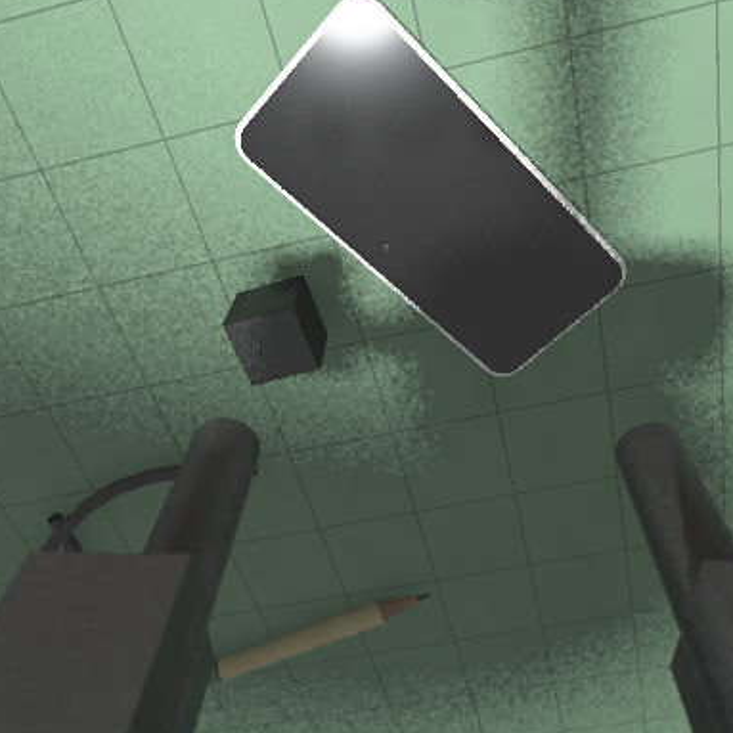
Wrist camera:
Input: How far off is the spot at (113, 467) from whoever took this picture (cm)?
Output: 33.0 centimetres or so.
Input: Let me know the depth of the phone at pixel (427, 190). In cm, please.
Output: The phone at pixel (427, 190) sits about 24.5 centimetres away.
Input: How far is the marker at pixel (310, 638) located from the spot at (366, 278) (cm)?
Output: Roughly 20.4 centimetres.
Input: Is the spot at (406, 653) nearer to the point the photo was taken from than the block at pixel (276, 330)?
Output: no
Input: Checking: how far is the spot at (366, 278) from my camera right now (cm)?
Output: I'd estimate 27.3 centimetres.
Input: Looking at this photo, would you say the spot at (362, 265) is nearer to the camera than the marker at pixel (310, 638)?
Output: yes
